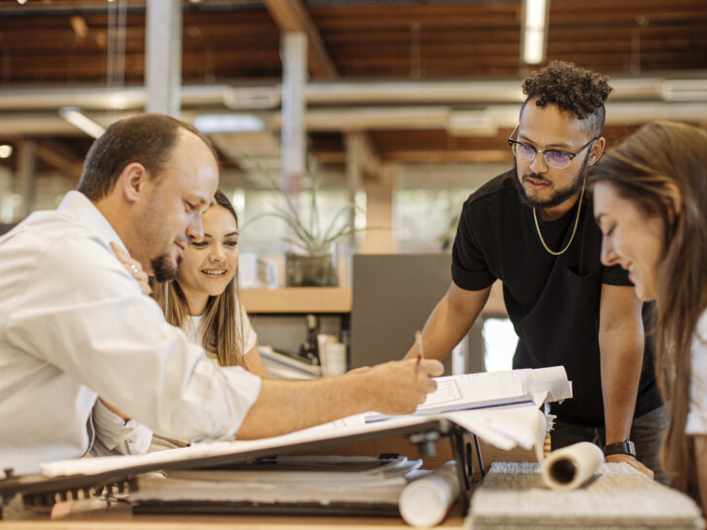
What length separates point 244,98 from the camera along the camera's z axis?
8.74m

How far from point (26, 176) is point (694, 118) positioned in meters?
9.20

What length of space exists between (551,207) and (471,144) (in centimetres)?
1081

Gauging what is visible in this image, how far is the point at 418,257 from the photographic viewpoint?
241cm

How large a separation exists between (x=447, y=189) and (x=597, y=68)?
4.41 metres

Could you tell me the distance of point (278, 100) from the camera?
8867mm

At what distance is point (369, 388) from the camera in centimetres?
101

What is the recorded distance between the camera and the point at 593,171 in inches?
42.2

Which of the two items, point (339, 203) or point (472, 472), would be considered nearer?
point (472, 472)

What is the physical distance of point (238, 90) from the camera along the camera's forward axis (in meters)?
8.71

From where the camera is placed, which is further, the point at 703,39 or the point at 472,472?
the point at 703,39

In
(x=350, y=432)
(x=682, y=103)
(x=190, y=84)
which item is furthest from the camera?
(x=190, y=84)

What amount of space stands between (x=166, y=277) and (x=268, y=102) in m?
7.70

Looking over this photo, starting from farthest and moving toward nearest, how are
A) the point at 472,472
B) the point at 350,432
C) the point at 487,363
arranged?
the point at 487,363 → the point at 472,472 → the point at 350,432

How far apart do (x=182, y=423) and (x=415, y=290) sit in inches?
59.7

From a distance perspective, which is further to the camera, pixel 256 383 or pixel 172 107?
pixel 172 107

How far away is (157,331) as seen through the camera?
37.8 inches

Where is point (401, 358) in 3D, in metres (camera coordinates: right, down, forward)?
(0.14, 0.27, 2.33)

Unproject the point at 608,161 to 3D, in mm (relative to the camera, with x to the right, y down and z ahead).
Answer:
(322, -130, 1013)

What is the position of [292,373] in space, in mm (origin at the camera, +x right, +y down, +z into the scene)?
(-190, 336, 2512)

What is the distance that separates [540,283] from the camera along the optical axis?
1886 mm

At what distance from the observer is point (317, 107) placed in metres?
8.84

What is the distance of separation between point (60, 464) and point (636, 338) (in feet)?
3.88
